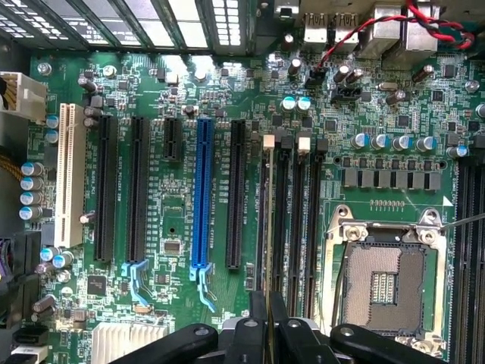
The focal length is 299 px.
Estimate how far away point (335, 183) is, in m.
0.188
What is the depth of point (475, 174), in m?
0.186
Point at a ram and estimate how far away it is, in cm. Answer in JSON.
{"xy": [265, 228], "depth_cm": 18.9}
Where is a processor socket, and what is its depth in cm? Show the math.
Pixel: (383, 284)
Endpoints: (323, 269), (445, 276)
Size in pixels = sqrt((445 - 323)^2 + (276 - 269)^2) = 122 px
Actual size: about 7.8 cm
Distance = focal length * actual size / size in pixels = 299 * 7.8 / 122 = 19.1 cm
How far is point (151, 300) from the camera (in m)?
0.191
